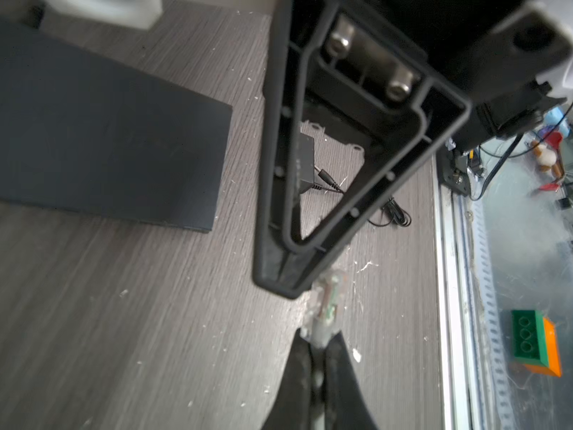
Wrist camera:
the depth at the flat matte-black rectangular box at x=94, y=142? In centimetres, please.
16.0 cm
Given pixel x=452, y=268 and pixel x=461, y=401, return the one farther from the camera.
pixel x=452, y=268
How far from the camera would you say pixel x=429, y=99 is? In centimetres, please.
6.8 cm
